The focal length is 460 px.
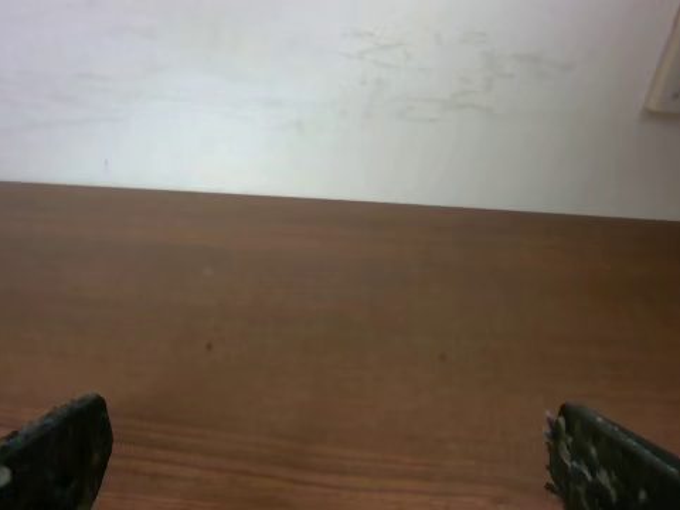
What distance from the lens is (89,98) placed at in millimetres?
582

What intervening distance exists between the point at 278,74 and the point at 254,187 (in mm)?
153

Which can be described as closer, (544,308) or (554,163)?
(544,308)

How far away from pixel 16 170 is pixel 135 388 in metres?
0.49

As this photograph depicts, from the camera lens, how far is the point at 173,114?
0.59m

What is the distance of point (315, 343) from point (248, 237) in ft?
0.65

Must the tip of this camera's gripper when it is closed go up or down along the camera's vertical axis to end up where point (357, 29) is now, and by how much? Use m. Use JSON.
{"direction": "up", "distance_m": 0.295}

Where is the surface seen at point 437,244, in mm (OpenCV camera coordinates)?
(112, -12, 531)

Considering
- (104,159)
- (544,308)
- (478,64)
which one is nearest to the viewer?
(544,308)

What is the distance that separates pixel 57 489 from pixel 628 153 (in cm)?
67.0

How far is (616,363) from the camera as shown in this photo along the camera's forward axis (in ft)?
1.21

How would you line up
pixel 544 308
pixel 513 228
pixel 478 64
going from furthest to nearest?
pixel 513 228 > pixel 478 64 > pixel 544 308

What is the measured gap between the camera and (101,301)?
0.41 meters

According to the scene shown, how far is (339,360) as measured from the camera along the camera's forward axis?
0.36 m

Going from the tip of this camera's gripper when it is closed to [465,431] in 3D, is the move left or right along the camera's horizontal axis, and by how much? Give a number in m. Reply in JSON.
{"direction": "right", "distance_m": 0.084}

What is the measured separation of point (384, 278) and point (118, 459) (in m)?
0.28

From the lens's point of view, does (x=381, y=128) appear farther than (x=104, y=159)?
No

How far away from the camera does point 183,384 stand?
32.9cm

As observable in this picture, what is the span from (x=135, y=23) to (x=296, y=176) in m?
0.26

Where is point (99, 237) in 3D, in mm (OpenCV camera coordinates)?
(-271, -20, 515)

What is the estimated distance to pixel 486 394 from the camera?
0.34 m

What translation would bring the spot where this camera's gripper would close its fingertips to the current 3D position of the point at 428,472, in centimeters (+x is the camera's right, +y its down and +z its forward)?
(5.5, 9.7, 18.2)

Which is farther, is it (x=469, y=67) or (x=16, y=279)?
(x=469, y=67)

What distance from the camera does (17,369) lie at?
33.5 centimetres

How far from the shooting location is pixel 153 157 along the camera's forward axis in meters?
0.62

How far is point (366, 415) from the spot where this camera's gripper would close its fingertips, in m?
0.23

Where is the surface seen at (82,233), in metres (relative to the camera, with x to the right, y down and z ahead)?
(-0.294, -0.025, 0.520)
